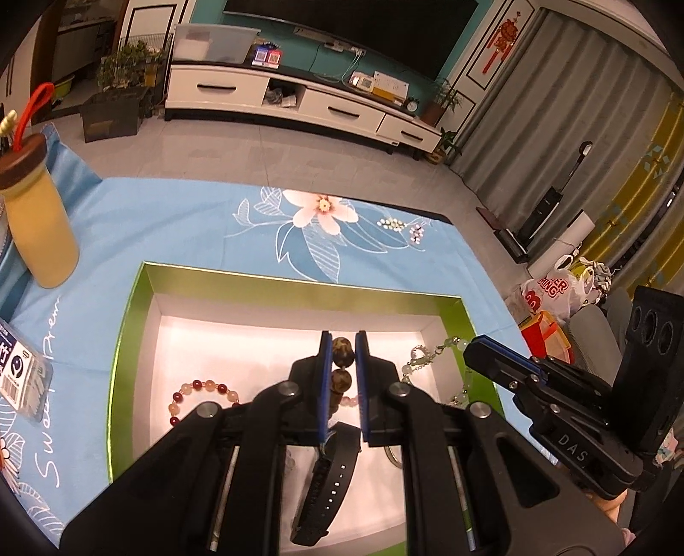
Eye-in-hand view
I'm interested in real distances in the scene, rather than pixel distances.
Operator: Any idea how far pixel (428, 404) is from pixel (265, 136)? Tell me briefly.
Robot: I'd say 65.4 inches.
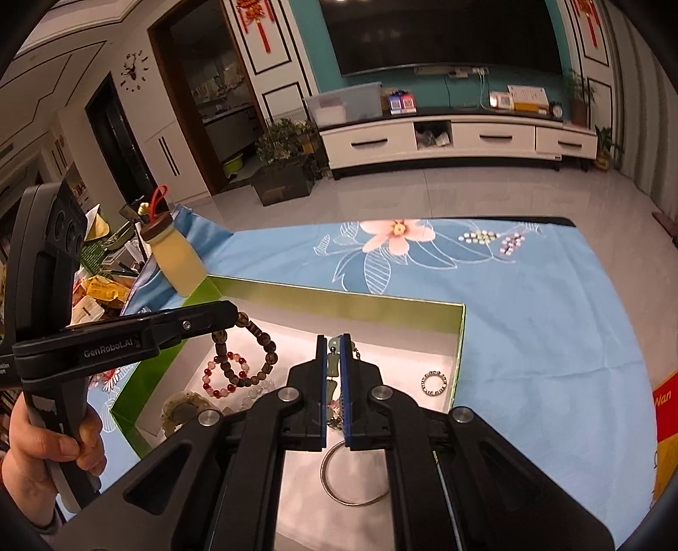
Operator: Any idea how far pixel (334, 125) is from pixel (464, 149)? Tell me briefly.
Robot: I'd say 33.7 inches.
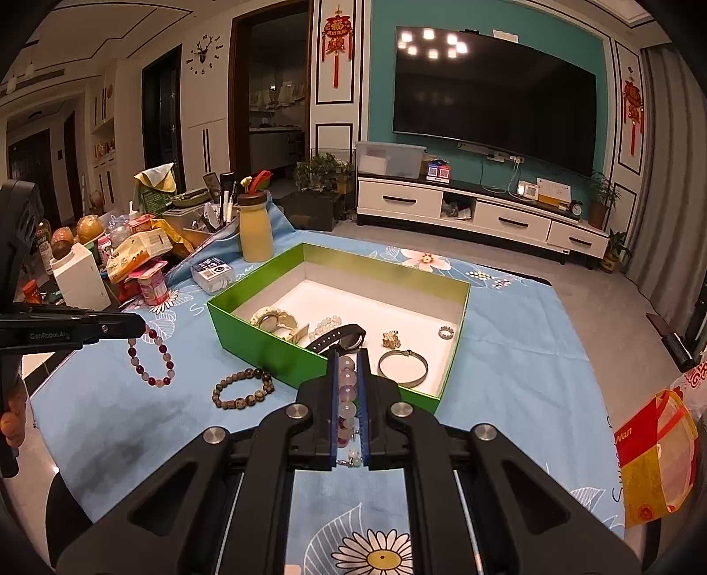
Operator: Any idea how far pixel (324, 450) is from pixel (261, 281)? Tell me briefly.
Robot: I'd say 13.5 inches.
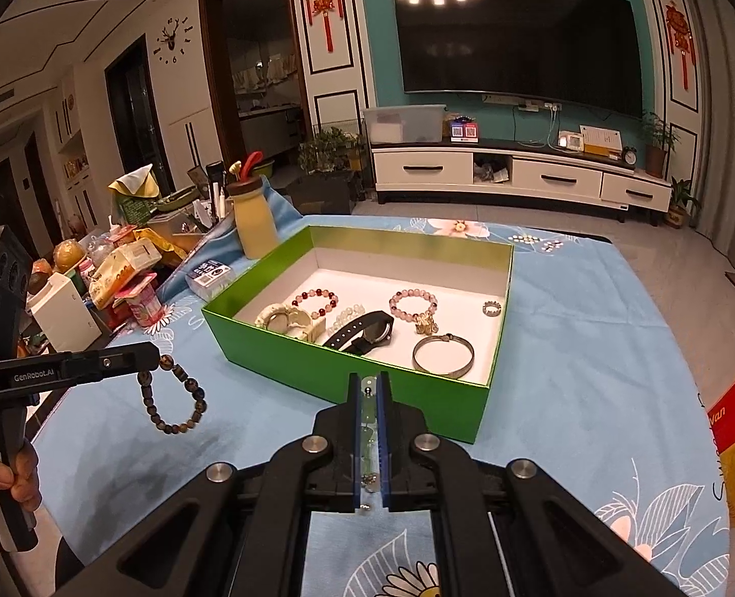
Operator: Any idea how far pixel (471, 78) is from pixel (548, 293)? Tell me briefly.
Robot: I'd say 73.5 inches.
